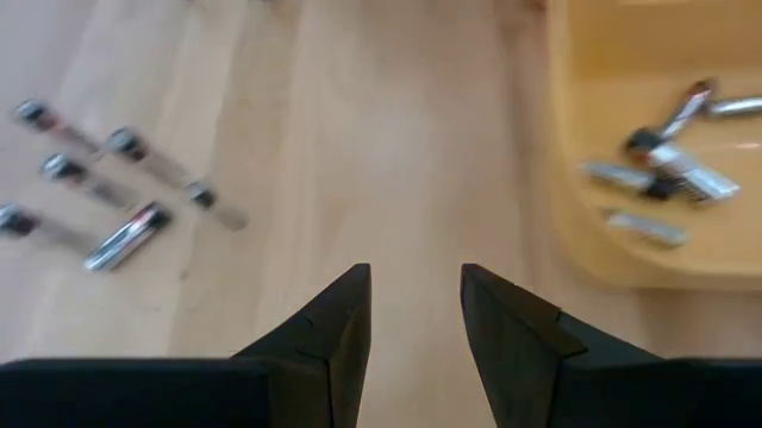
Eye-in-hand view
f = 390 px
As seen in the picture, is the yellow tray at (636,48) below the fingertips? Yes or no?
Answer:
no
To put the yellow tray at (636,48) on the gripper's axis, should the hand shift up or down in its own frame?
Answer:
up
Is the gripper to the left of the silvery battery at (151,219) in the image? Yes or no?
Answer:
no
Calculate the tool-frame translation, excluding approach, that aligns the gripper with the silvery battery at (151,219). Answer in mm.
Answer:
left 150 mm, then down 24 mm
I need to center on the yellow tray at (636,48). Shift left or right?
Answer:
right
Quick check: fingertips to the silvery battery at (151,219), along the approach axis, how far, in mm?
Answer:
118 mm
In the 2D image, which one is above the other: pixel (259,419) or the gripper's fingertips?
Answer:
the gripper's fingertips
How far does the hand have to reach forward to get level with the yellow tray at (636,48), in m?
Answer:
0.123 m
